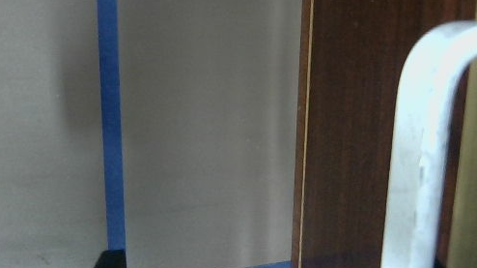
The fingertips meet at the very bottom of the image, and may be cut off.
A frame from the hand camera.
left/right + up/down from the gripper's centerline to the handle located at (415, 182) right by 4.4 cm, then up by 3.5 cm
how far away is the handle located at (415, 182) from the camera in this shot 13.1 cm
